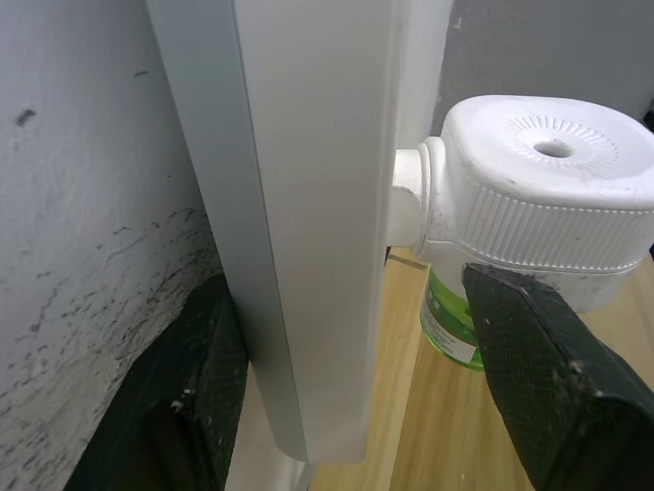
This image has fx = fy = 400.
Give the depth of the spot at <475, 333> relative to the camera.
Maybe 91 mm.

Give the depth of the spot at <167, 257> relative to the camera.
Maybe 79 mm.

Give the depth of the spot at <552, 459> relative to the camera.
Maybe 63 mm.

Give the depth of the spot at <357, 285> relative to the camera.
Maybe 73 mm.

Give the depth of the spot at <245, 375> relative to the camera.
Maybe 86 mm.

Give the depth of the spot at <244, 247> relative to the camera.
Maybe 68 mm.

